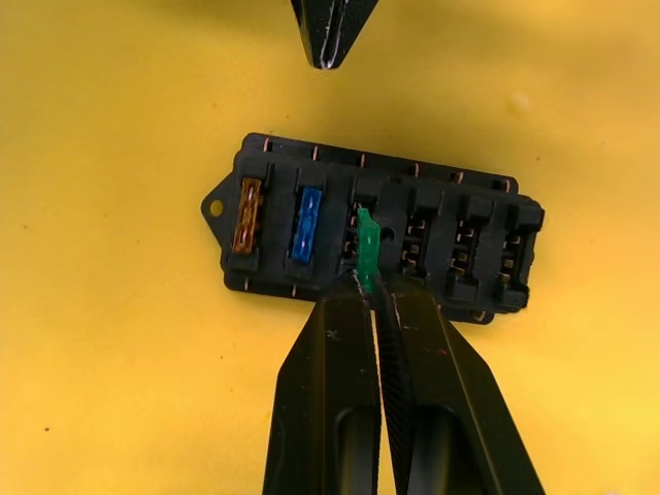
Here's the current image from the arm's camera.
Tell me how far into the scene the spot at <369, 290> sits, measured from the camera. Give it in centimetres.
10.1 cm.
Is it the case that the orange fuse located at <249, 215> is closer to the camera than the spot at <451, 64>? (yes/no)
Yes.
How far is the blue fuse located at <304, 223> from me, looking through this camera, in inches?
4.5 in.
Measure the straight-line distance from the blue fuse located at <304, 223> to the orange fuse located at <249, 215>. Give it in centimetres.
1.6 cm.
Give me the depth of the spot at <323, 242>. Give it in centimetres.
12.1 cm.
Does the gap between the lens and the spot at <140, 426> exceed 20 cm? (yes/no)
No.
